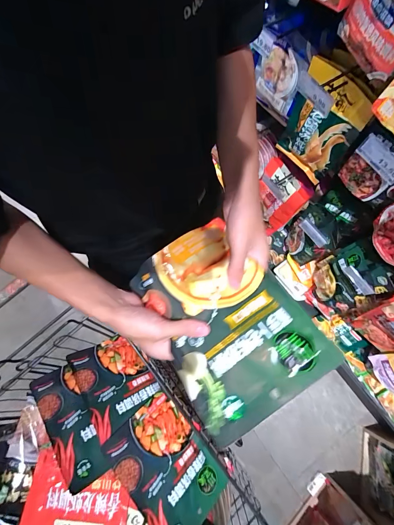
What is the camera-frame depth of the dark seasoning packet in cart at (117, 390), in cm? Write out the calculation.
Edges: (79, 351), (122, 424)
Physical span parallel to the image plane ≈ 18.7 cm
Span in pixels = √((122 − 79)² + (424 − 351)²) = 85 px
Focal length ≈ 260 px
Depth = focal length × physical span / span in pixels = 260 × 18.7 / 85 = 57.2 cm
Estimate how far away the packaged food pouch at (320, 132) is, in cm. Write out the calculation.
Edges: (351, 73), (292, 161)
Physical span parallel to the image plane ≈ 28.8 cm
Span in pixels = √((351 − 292)² + (161 − 73)²) = 106 px
Depth = focal length × physical span / span in pixels = 260 × 28.8 / 106 = 70.6 cm
